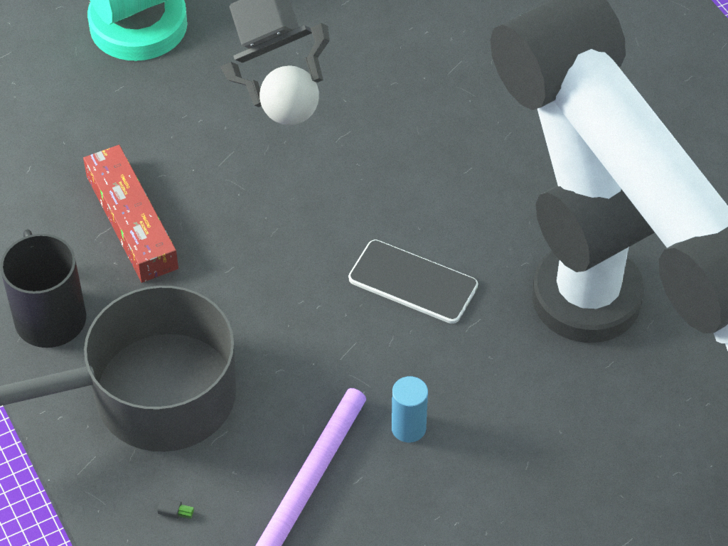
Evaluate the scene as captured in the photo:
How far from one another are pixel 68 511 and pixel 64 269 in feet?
1.007

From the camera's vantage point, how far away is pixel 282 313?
2.316m

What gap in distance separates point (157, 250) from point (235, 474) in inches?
12.26

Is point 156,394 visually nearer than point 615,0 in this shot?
Yes

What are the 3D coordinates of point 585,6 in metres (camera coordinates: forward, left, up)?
(2.068, -0.240, 0.289)

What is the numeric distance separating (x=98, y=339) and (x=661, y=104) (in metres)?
0.818

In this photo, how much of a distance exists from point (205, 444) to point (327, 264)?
294 millimetres

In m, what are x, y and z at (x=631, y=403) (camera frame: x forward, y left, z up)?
(2.239, -0.313, -0.153)

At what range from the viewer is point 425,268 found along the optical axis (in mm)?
2346

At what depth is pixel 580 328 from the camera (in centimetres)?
226.4

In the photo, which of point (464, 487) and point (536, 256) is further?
point (536, 256)

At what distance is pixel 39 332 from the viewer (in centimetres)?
226.0

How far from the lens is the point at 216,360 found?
2269mm

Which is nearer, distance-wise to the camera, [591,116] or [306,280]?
[591,116]

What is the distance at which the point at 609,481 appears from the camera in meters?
2.176

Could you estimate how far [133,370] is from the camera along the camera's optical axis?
2261mm

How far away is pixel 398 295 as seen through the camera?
2.321 metres
